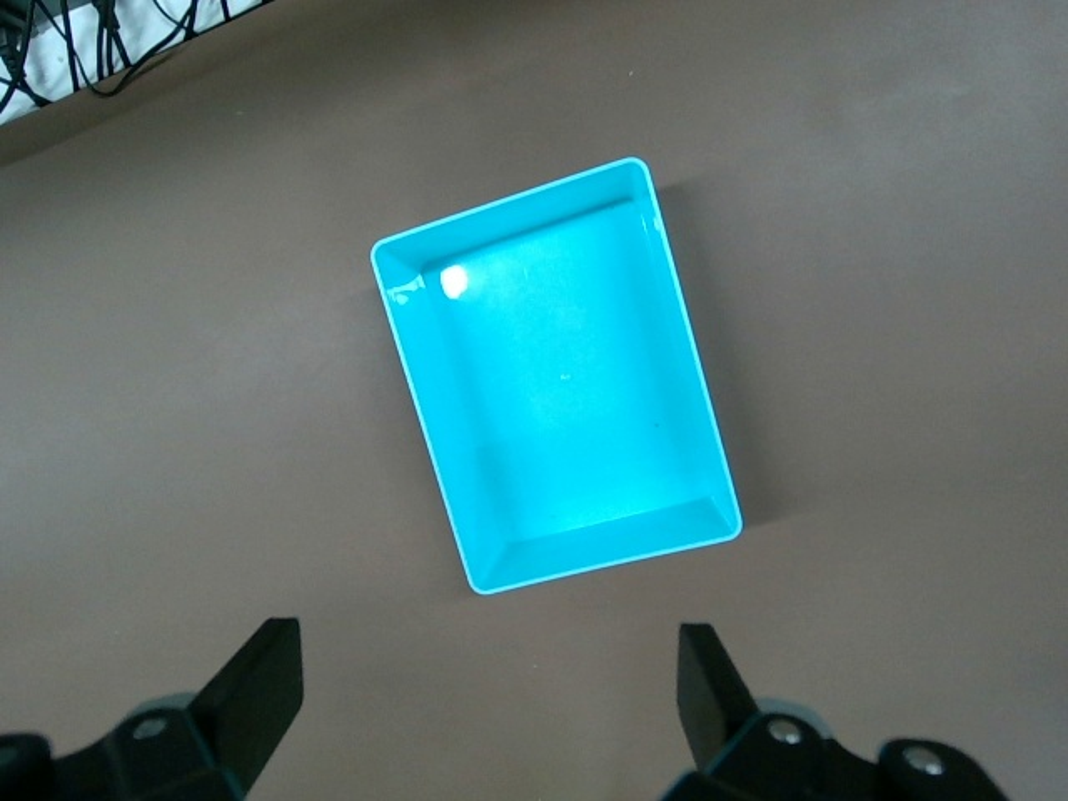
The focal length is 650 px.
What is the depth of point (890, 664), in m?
0.616
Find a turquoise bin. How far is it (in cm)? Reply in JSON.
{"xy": [559, 392], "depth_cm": 62.5}
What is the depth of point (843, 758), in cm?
10.5
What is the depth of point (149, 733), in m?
0.104
